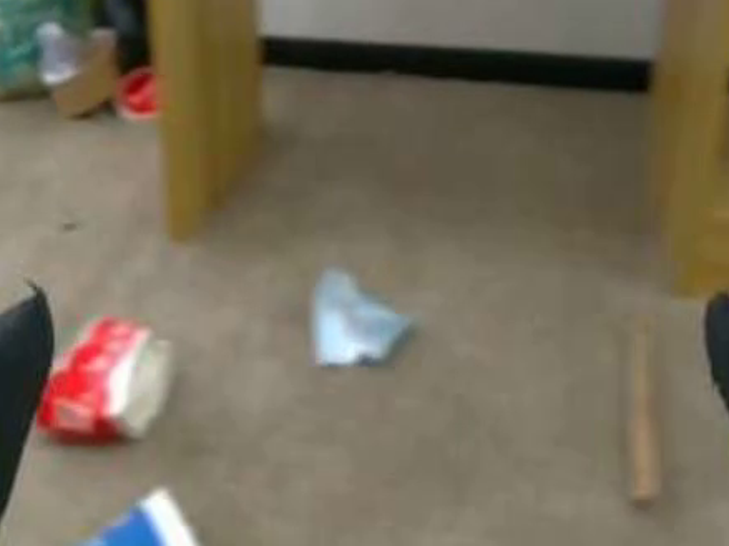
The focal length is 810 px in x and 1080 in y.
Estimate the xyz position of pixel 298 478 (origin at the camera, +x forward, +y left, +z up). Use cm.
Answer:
(76.8, 6.5, -14.9)

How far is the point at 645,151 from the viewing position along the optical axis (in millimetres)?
1358

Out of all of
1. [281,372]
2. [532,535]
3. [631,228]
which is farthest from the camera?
[631,228]

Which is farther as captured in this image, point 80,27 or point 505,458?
point 80,27

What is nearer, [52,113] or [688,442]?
[688,442]

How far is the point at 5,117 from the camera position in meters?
1.48

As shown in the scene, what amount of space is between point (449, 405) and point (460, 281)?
0.705 ft

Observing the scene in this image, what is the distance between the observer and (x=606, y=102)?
1533 millimetres

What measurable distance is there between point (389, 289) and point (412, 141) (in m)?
0.41

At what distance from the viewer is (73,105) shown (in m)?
1.45

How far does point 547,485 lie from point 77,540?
0.44 meters

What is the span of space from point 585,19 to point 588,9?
15 millimetres

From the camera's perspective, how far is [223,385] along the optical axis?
876 mm

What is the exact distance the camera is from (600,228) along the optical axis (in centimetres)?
115.6

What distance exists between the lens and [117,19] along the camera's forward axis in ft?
4.96

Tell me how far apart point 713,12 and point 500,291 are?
340mm

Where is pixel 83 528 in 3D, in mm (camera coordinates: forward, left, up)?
(715, 258, -176)

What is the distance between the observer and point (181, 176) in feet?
3.62

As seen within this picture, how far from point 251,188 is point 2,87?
0.61 meters

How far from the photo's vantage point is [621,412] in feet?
2.78

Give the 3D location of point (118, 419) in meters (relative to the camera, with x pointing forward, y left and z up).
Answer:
(0.779, 0.244, -0.109)

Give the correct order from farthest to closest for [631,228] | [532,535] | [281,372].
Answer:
[631,228]
[281,372]
[532,535]

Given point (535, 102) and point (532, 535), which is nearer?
point (532, 535)
